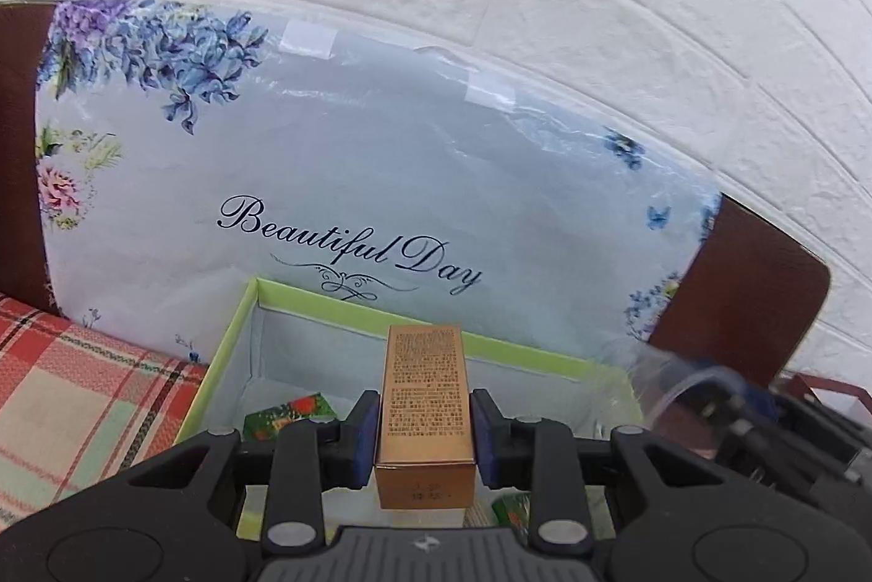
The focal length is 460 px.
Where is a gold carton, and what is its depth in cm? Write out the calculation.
Pixel: (423, 407)
Endpoints: (380, 417), (470, 417)
Apparent size = 470 - 380 = 90 px
Actual size ≈ 2.6 cm
Depth = focal length · actual size / apparent size = 460 · 2.6 / 90 = 13.3 cm
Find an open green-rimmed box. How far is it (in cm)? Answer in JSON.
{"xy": [227, 338], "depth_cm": 23.8}
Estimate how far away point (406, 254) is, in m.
0.289
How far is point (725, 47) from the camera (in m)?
0.241
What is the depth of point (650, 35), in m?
0.241
